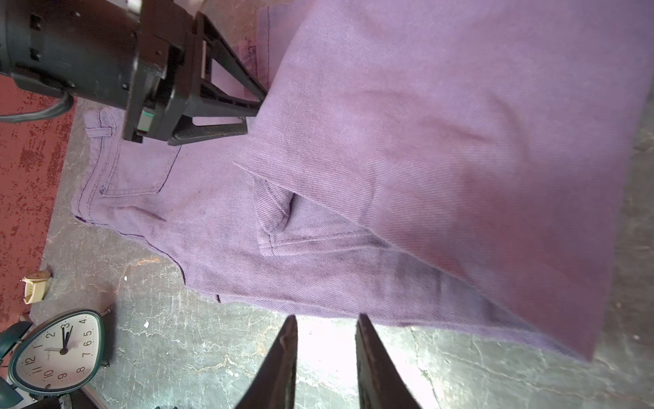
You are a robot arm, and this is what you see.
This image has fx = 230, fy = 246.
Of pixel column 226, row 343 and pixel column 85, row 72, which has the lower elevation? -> pixel column 226, row 343
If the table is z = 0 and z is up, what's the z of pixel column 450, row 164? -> 1.6 cm
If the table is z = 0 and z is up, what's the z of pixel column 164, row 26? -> 9.7 cm
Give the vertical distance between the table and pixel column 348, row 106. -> 2.0 cm
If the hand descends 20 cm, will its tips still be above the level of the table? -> nope
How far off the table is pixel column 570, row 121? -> 0.0 cm
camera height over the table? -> 16.7 cm
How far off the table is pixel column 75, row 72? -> 12.3 cm
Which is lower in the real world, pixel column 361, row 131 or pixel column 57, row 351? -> pixel column 361, row 131
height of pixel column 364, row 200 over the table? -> 2.9 cm
